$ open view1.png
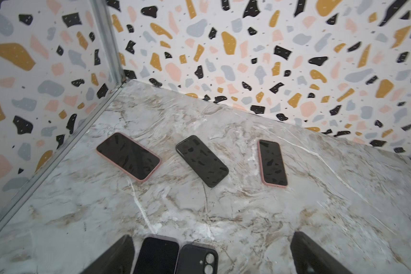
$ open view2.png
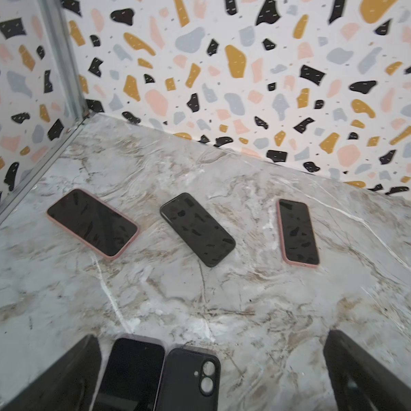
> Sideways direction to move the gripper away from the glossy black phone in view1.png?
Left
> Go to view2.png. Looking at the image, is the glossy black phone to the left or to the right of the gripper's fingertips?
Right
